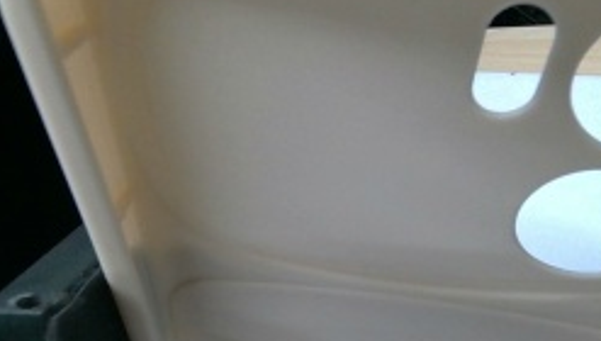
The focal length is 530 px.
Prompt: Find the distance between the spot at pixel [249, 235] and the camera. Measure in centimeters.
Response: 7.6 cm

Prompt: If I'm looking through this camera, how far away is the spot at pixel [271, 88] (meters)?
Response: 0.064 m

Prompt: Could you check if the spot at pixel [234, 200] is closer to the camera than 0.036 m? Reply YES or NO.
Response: NO

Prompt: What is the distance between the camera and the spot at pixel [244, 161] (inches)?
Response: 2.7 in

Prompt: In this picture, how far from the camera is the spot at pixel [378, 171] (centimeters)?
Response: 6.7 cm

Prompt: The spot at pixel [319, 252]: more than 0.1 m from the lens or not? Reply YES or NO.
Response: NO

